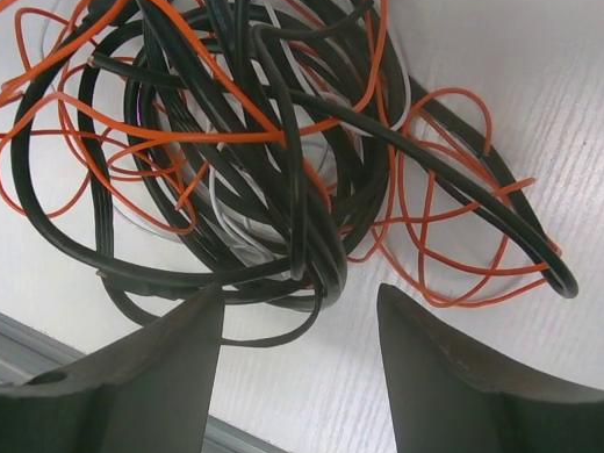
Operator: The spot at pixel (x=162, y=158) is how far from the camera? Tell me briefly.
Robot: Close to 21.3cm.
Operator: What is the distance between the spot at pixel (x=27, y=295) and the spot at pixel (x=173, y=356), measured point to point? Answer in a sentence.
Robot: It's about 24.6cm.
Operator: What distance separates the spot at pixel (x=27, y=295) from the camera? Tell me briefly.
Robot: 28.9cm or so.
